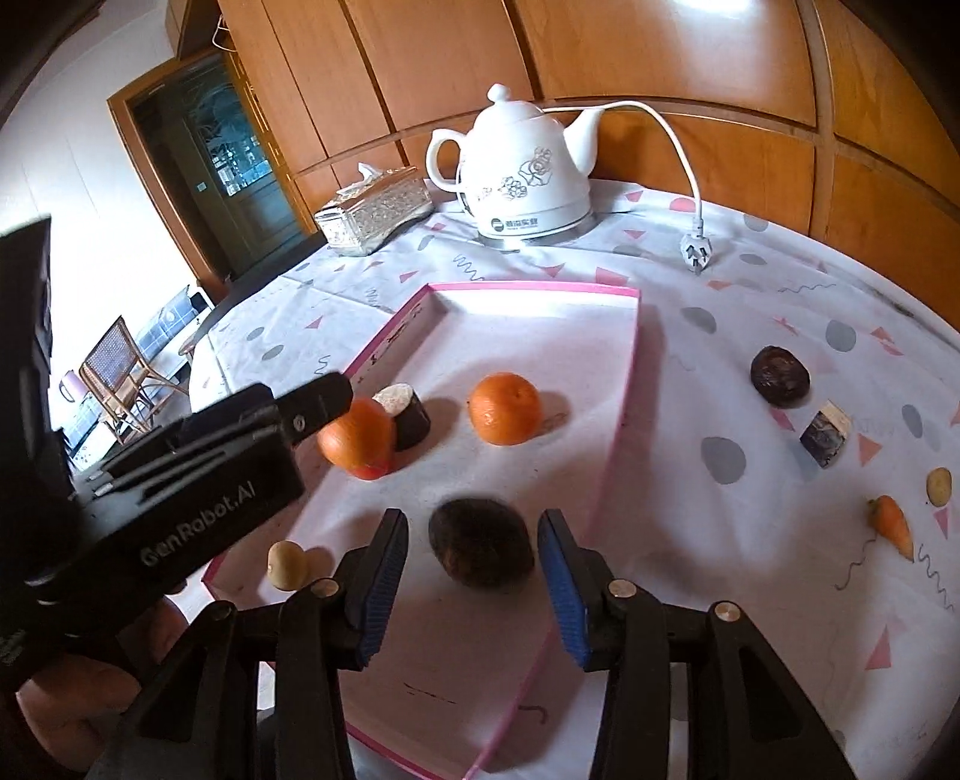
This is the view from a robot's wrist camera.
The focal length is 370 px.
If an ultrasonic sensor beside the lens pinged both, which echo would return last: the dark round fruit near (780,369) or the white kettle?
The white kettle.
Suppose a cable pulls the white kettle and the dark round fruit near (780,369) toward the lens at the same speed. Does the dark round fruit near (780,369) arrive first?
Yes.
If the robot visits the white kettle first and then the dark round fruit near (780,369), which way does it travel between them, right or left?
Right.
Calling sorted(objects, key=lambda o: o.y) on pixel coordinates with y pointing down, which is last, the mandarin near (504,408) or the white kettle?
The mandarin.
